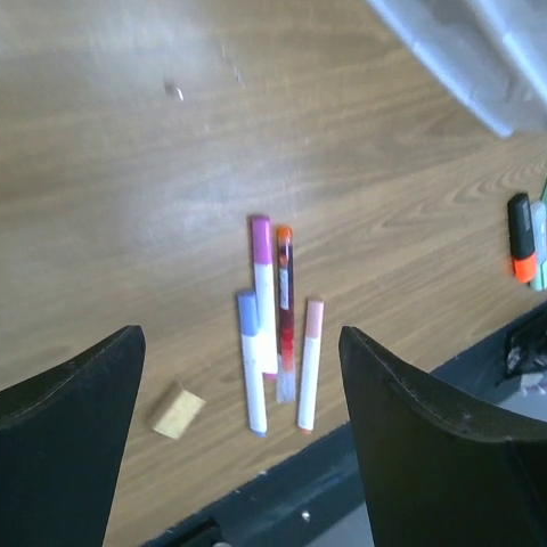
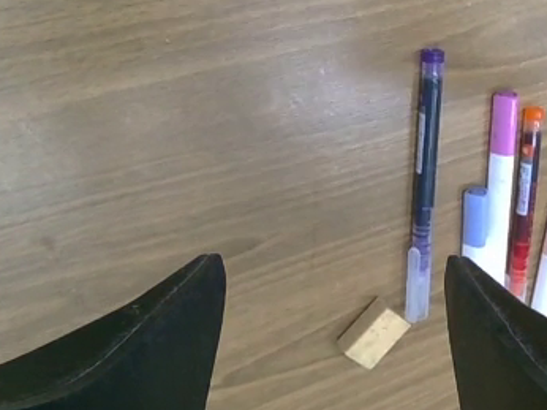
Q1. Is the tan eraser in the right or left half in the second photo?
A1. right

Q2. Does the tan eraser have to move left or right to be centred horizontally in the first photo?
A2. right

